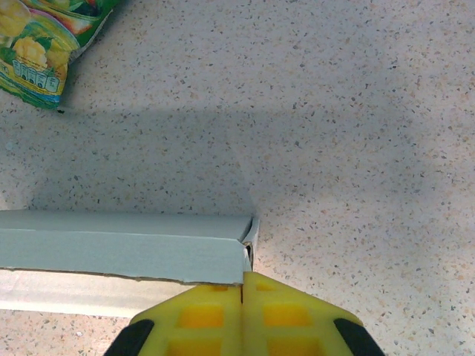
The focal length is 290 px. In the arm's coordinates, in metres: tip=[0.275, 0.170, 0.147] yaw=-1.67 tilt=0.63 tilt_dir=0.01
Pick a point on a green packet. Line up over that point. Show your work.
Green packet: pixel (45, 33)
Where the gripper would land: (256, 254)
Gap right in the picture ~ -0.159 m
Gap up in the picture ~ 0.171 m
Picture right, in the arm's axes = (cos(yaw), sin(yaw)) = (cos(-1.67), sin(-1.67)) = (-0.099, -0.995)
Picture up, in the arm's axes = (-sin(yaw), cos(yaw)) = (0.995, -0.099)
Move = gap right * picture right + gap up * picture up = -0.159 * (-0.099, -0.995) + 0.171 * (0.995, -0.099) = (0.186, 0.141) m
New position = tip + move = (0.275, 0.170) + (0.186, 0.141) = (0.461, 0.311) m
Length of the move = sqrt(0.186**2 + 0.141**2) = 0.233 m
Lined up to begin with (within 0.02 m)? 0.233 >= 0.02, so no
